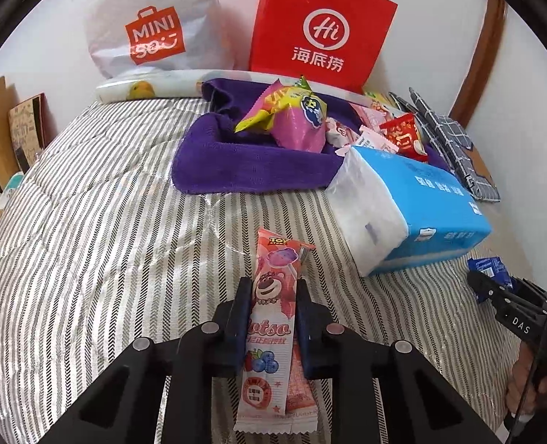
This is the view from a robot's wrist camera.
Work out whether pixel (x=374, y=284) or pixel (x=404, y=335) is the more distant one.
Pixel (x=374, y=284)
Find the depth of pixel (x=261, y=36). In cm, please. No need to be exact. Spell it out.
Twenty-eight centimetres
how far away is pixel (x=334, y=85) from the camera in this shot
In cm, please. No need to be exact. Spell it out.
Thirty-six centimetres
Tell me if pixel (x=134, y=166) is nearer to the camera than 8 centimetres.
Nope
